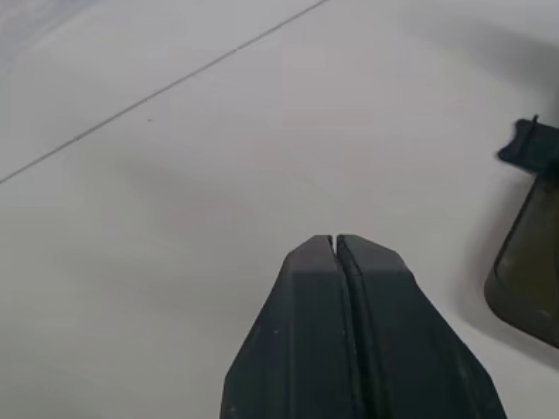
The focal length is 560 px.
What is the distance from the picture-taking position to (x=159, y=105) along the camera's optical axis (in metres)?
0.266

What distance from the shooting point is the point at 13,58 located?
290 millimetres

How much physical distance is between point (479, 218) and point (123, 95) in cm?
17.2

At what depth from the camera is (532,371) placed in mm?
175

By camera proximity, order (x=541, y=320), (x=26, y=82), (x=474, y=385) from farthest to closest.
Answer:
(x=26, y=82) → (x=541, y=320) → (x=474, y=385)

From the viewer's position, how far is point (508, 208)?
219mm

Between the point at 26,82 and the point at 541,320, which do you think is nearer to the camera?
the point at 541,320

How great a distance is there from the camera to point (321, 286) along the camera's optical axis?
0.241 ft

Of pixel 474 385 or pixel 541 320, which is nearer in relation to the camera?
pixel 474 385

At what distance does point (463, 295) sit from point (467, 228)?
3.1cm

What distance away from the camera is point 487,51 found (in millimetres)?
297

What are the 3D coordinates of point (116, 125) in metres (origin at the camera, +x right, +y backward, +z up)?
(-0.074, -0.255, 0.038)

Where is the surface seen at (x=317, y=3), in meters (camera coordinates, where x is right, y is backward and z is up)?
(0.023, -0.338, 0.125)

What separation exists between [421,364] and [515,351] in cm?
13.5

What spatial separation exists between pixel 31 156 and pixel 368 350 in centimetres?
21.5

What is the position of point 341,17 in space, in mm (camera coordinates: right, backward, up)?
(36, -326, 112)

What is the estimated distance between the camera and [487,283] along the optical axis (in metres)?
0.192

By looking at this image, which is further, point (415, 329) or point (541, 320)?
point (541, 320)

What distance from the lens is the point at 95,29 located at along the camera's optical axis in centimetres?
31.2

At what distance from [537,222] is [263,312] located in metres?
0.164

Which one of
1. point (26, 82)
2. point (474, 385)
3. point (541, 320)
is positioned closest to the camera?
point (474, 385)

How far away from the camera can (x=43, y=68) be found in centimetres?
28.6

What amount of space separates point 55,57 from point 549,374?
0.884 feet
